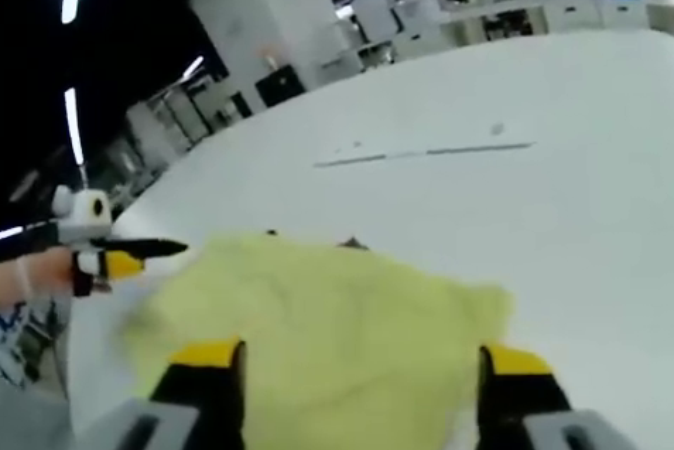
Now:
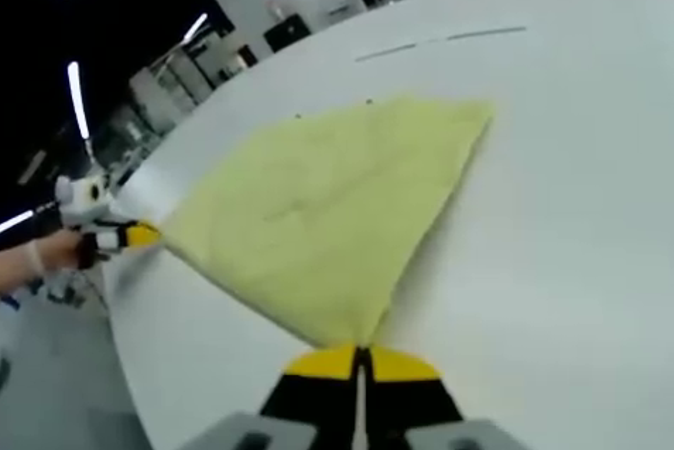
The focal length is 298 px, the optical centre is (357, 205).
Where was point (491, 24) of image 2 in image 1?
[483, 130]
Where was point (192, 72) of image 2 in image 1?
[189, 111]
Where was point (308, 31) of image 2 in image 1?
[301, 87]
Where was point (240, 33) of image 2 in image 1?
[234, 79]
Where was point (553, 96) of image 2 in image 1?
[546, 337]
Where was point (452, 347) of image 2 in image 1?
out of view
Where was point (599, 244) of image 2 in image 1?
out of view
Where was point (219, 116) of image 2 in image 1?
[185, 195]
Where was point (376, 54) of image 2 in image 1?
[339, 160]
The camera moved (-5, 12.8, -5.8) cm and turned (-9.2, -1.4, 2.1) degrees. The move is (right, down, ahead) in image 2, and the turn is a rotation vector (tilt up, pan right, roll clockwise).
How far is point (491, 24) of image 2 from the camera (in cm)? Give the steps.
In image 1: (483, 130)
Lens distortion: too large to triangulate
Depth by eye ≈ 34.8 cm
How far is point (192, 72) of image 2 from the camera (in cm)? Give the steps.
In image 1: (189, 111)
Lens distortion: too large to triangulate
Depth by eye ≈ 467.9 cm
